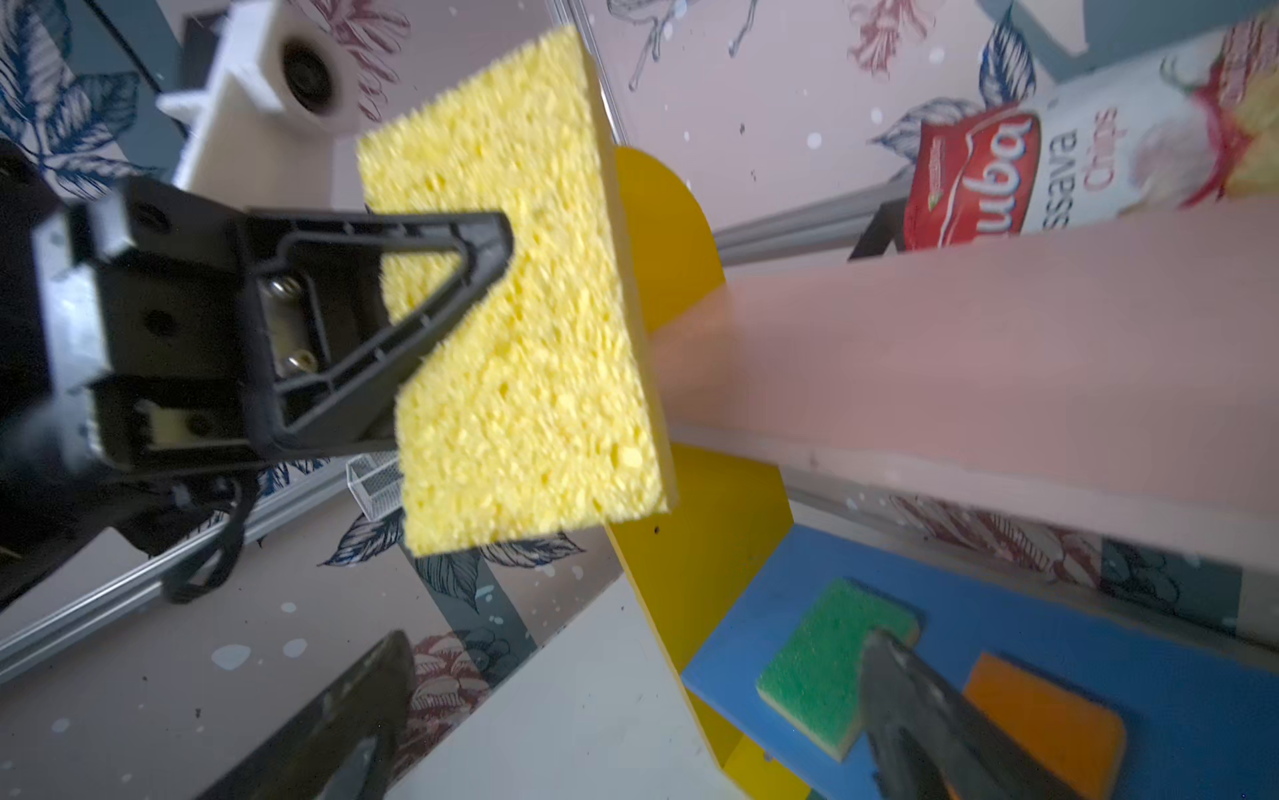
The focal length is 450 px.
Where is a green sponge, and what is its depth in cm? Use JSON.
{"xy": [806, 685], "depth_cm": 33.1}
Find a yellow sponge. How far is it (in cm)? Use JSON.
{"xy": [530, 429], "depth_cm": 11.5}
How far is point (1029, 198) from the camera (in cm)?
30.4
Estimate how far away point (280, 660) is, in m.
0.557
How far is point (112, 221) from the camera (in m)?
0.106
